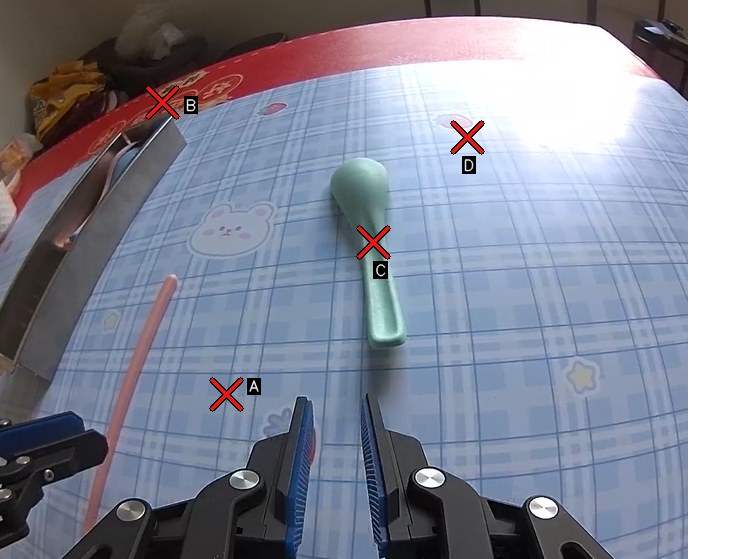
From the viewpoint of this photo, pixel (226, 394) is 17.2 centimeters away.
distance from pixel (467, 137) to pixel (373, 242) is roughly 12.7 centimeters
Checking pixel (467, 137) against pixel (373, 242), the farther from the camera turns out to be pixel (467, 137).
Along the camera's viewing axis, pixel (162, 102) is 48.0 centimeters out.
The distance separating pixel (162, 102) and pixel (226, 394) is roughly 51.2 centimeters.
